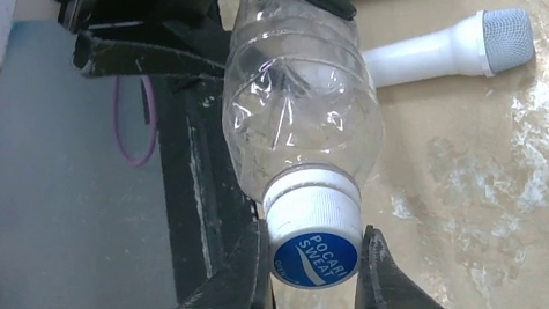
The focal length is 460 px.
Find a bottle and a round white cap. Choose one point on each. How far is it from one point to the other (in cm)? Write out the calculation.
Bottle: pixel (302, 110), depth: about 15.8 cm
Round white cap: pixel (311, 203), depth: about 13.0 cm
Gap in the image plane: about 3.1 cm
Depth gap = 15.8 - 13.0 = 2.8 cm
Straight-line distance = sqrt(gap in the image plane^2 + depth gap^2) = sqrt(3.1^2 + 2.8^2) = 4.2 cm
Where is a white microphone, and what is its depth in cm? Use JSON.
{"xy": [489, 43], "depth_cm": 32.3}
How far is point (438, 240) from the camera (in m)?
0.358
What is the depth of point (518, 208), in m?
0.334
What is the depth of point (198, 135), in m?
0.500
